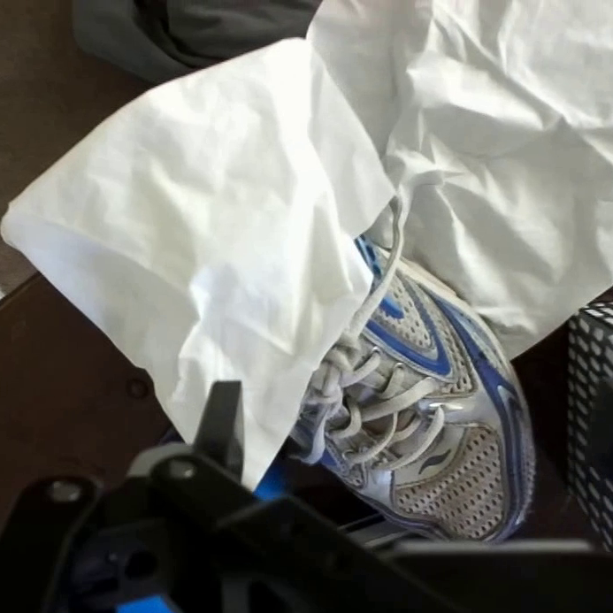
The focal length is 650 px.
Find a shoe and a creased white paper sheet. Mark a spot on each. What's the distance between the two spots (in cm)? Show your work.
Shoe: pixel (414, 423), depth ≈ 29.3 cm
Creased white paper sheet: pixel (190, 222), depth ≈ 21.2 cm
Offset across the image ≈ 11.8 cm
Depth offset = 29.3 - 21.2 = 8.1 cm
Total distance = √(offset across the image² + depth offset²) = √(11.8² + 8.1²) = 14.3 cm
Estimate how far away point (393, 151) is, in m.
0.302
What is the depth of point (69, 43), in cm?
105.7
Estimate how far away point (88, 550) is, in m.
0.099
